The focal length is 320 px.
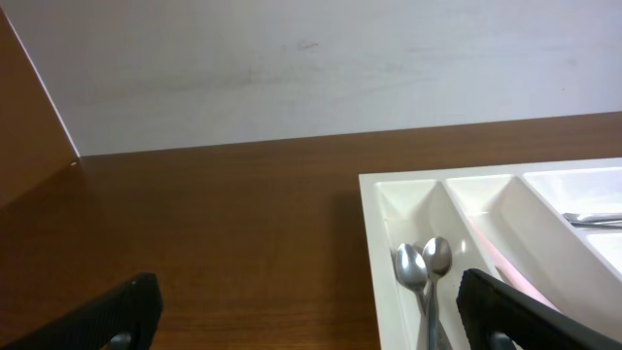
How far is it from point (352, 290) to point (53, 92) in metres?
0.67

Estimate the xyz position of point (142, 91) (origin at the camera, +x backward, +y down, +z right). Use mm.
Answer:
(-594, -159, -322)

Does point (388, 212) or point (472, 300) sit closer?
point (472, 300)

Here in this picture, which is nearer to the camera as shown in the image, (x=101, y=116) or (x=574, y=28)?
(x=574, y=28)

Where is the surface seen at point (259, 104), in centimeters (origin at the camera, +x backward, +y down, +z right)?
(-59.6, -13.5, -9.9)

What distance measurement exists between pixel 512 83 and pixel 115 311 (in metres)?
0.66

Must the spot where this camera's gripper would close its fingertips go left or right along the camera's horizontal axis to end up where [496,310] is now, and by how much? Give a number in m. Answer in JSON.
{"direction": "right", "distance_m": 0.046}

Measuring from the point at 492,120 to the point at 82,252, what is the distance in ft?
2.25

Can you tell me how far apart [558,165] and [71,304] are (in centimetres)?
54.7

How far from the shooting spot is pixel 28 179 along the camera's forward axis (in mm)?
559

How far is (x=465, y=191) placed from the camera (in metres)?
0.36

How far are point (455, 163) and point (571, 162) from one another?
0.14 metres

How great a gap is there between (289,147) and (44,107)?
0.48 metres

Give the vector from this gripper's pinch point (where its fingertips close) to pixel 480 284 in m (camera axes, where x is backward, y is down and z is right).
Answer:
(0.011, -0.004, 0.046)

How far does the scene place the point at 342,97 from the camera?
1.916 ft

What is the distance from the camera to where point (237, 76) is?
574mm

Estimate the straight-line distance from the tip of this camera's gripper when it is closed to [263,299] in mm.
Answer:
226

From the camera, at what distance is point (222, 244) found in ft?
1.23

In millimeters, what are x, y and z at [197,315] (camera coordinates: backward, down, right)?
(-292, 130, -107)

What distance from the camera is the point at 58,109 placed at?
2.031 ft

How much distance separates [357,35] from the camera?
1.750ft

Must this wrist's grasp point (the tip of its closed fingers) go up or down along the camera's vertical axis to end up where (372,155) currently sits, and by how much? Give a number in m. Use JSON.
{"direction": "up", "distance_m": 0.068}

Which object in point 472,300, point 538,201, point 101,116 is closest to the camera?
point 472,300

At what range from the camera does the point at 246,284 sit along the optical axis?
0.32 metres

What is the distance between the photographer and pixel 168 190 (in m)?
0.50

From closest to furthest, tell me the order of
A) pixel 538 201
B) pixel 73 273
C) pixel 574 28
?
pixel 538 201 → pixel 73 273 → pixel 574 28

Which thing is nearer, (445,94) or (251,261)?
(251,261)
